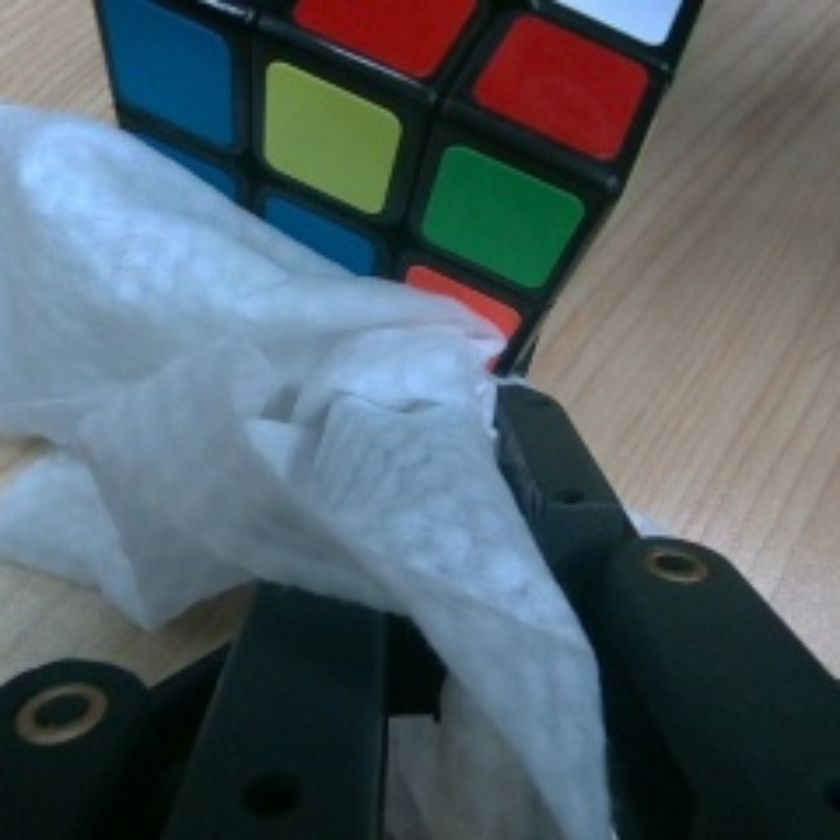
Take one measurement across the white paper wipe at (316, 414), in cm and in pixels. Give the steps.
Actual span ≈ 4.0 cm
Edges: (200, 597), (400, 284)
Span in pixels = √((400 − 200)² + (597 − 284)²) = 371 px
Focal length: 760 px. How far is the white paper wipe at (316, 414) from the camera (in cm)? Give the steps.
Distance from the camera = focal length × actual span ÷ span in pixels = 760 × 4.0 ÷ 371 = 8.2 cm
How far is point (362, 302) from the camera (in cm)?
8.1
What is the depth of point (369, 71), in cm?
6.6
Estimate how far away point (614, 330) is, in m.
0.129
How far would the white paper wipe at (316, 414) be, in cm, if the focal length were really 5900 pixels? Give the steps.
Distance from the camera = focal length × actual span ÷ span in pixels = 5900 × 4.0 ÷ 371 = 63.6 cm
